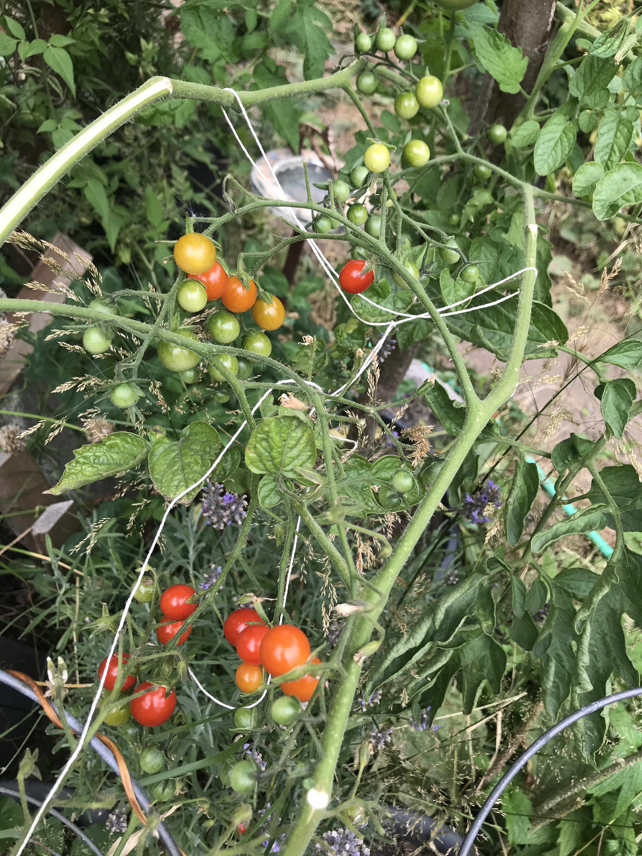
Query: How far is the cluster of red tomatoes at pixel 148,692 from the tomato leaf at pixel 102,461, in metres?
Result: The distance is about 0.129 metres.
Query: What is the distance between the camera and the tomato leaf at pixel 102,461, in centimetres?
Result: It's about 43.7 centimetres away.
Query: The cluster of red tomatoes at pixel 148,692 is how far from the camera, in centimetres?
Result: That's 43.3 centimetres.
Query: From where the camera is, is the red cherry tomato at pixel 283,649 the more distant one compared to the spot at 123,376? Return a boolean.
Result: false
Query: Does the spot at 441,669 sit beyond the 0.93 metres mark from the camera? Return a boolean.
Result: false
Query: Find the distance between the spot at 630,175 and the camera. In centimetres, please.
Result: It's roughly 54.7 centimetres from the lens.
